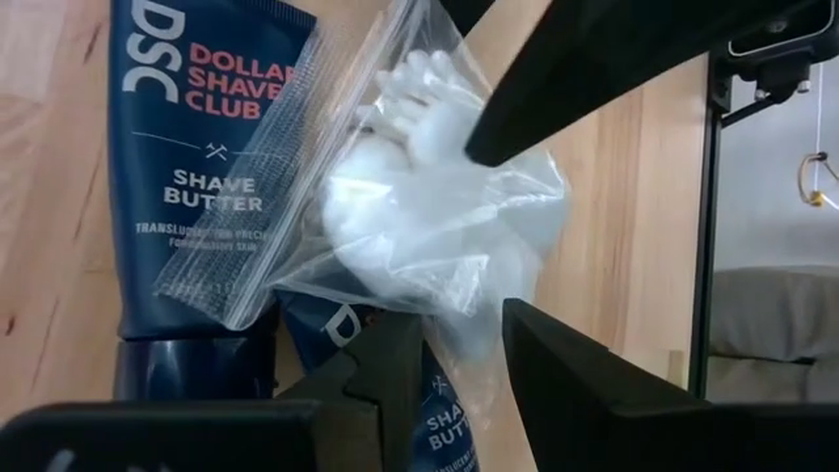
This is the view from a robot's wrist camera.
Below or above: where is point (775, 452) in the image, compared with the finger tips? Below.
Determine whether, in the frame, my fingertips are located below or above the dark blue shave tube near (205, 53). Below.
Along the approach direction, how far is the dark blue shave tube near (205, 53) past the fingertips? Approximately 0.008 meters.
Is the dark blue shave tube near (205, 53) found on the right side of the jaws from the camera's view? nope
